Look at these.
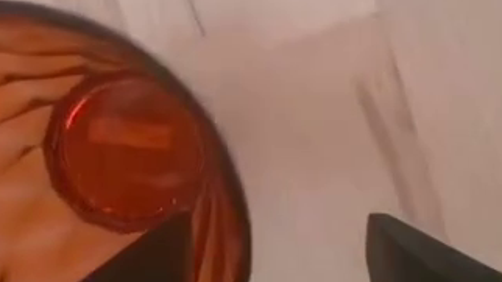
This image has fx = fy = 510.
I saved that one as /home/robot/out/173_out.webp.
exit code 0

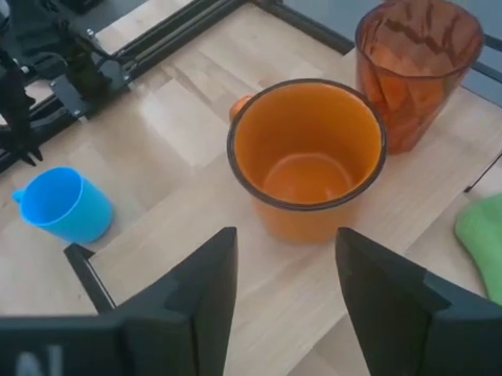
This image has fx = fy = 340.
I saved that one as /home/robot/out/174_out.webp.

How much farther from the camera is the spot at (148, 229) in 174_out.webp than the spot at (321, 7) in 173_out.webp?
13.8 cm
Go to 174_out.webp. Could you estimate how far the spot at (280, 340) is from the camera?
27.1 cm
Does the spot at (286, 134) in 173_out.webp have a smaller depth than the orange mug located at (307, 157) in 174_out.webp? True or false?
true
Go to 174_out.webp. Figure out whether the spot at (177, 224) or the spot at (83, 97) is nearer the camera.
the spot at (177, 224)
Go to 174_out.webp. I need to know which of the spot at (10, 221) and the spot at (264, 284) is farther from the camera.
the spot at (10, 221)
